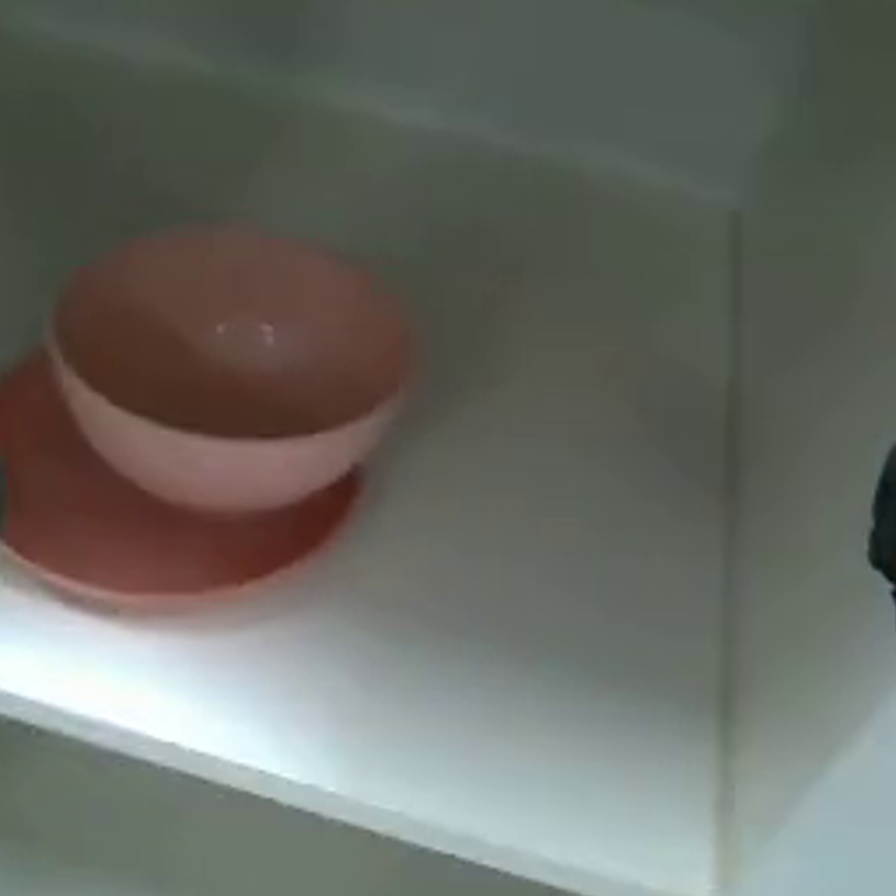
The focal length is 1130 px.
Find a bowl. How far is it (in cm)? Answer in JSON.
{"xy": [225, 341], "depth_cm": 49.3}
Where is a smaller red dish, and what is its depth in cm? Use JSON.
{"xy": [134, 554], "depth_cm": 42.7}
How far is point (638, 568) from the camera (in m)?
0.470
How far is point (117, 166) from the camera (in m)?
0.617
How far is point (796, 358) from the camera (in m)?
0.483
